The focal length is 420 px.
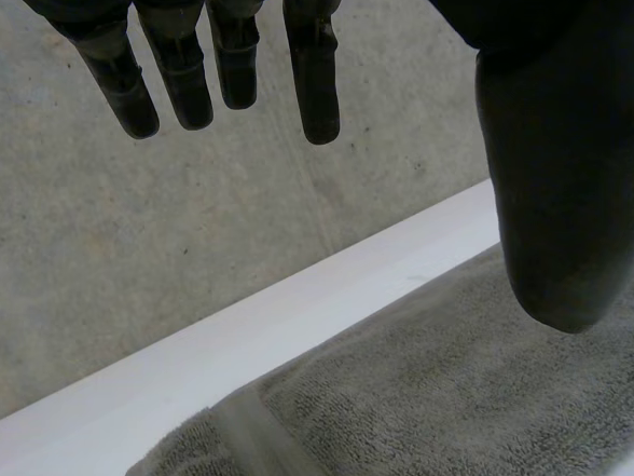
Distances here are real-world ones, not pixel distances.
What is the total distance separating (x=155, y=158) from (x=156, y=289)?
0.182 metres

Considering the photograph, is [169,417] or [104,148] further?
[104,148]

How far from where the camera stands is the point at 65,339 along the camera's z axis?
1.795 feet

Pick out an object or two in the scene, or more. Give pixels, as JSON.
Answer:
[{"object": "towel", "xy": [457, 390]}]

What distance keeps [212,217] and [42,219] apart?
21.2cm

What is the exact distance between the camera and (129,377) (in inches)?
20.00

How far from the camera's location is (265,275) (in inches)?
25.57

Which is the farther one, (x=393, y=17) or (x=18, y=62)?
(x=393, y=17)

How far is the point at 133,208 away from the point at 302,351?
31.8cm

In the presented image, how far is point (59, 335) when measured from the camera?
21.42 inches

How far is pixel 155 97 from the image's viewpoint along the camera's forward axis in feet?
1.879

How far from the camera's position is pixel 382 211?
0.724m

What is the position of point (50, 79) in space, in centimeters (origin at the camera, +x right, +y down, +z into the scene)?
(-33.2, -19.8, 52.5)

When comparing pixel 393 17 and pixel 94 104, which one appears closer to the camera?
pixel 94 104

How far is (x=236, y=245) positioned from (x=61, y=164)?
9.77 inches

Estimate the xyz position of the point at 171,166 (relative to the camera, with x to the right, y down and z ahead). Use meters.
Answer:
(-0.201, -0.099, 0.587)

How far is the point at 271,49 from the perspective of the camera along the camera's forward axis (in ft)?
2.080

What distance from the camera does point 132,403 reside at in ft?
1.454
